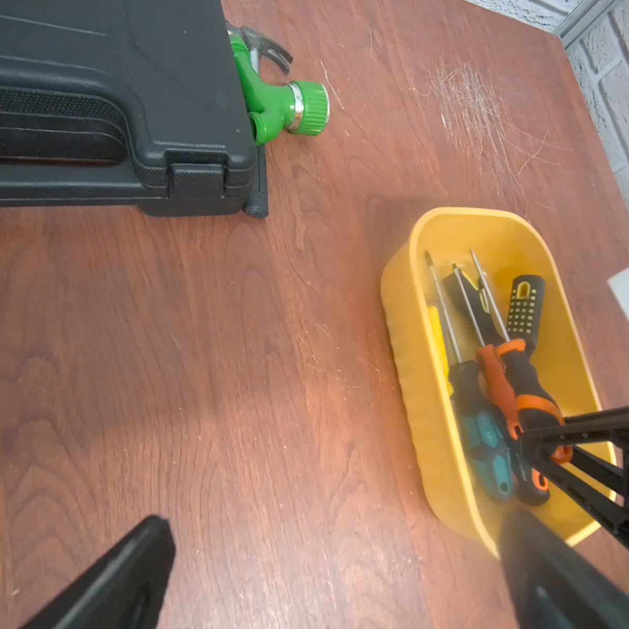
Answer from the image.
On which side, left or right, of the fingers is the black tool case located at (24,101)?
I'm going with left.
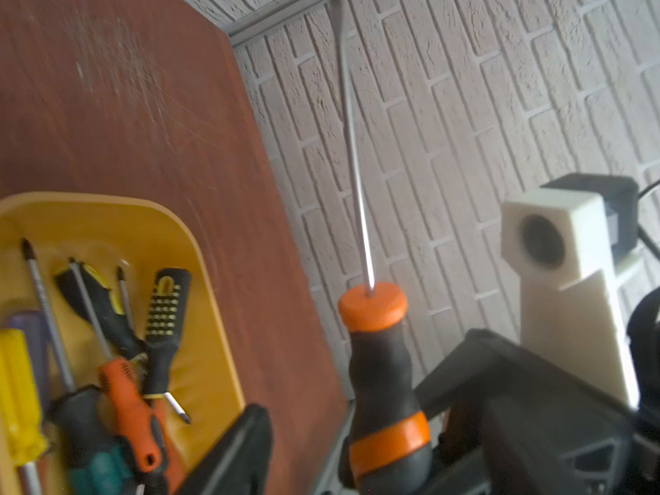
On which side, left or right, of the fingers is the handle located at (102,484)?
I'm going with left.
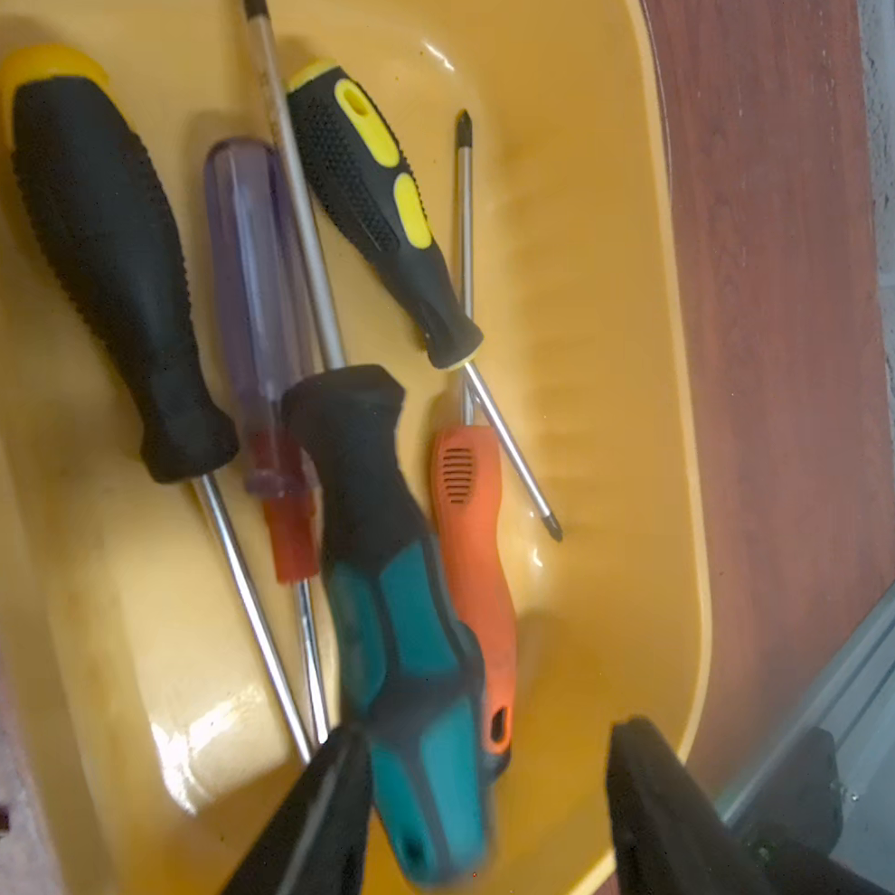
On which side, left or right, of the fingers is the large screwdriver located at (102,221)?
I'm going with left.
